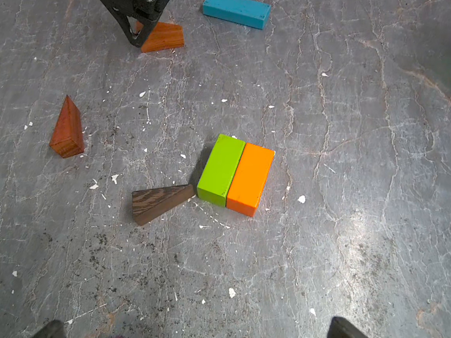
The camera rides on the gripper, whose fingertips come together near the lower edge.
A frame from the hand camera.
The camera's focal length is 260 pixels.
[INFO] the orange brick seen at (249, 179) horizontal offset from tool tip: Right 5.1 centimeters.
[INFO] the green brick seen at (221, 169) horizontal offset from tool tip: Right 2.5 centimeters.
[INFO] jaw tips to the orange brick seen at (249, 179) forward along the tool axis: 16.4 centimeters.
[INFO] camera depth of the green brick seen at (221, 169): 25.5 centimeters.
